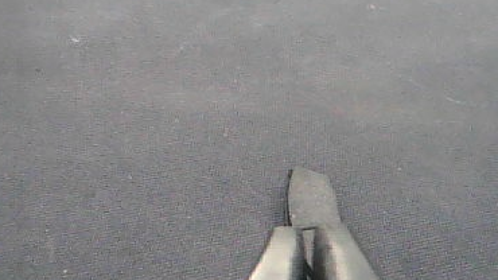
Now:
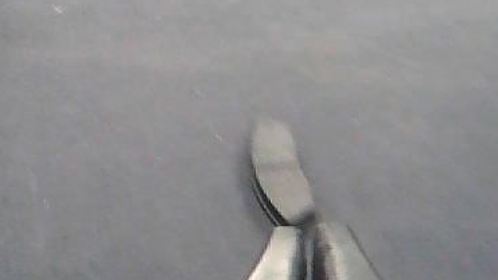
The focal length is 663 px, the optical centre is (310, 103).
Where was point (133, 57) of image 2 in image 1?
[156, 93]
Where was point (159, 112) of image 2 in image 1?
[185, 158]
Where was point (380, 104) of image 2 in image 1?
[422, 148]
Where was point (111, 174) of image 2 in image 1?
[134, 232]
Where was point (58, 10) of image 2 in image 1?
[75, 40]
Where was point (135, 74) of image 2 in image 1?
[158, 114]
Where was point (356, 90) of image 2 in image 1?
[395, 132]
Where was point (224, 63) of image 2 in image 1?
[253, 101]
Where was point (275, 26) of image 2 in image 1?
[305, 57]
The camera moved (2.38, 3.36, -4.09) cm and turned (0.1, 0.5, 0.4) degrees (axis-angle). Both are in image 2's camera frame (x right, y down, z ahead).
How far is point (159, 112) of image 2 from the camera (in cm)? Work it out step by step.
Match in image 1: (185, 158)
Lens distortion: small
With the camera's turn undone = (185, 158) rotated by (-0.1, -0.5, -0.4) degrees = (179, 160)
Shift in y = 160 - 112 = 48 px
Pixels from centre = 160 - 103 = 57 px
Depth = (focal length * move down - pixels from centre * move ahead) / shift = (663 * 3.36 - 57 * (-4.09)) / 48 = (2227.68 - (-233.13)) / 48 = 2460.81 / 48 = 51.3 cm
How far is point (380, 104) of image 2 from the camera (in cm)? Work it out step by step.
Match in image 1: (422, 148)
Lens distortion: small
With the camera's turn undone = (422, 148) rotated by (-0.1, -0.5, -0.4) degrees = (416, 148)
Shift in y = 148 - 104 = 44 px
Pixels from centre = 148 - 103 = 45 px
Depth = (focal length * move down - pixels from centre * move ahead) / shift = (663 * 3.36 - 45 * (-4.09)) / 44 = (2227.68 - (-184.05)) / 44 = 2411.73 / 44 = 54.8 cm
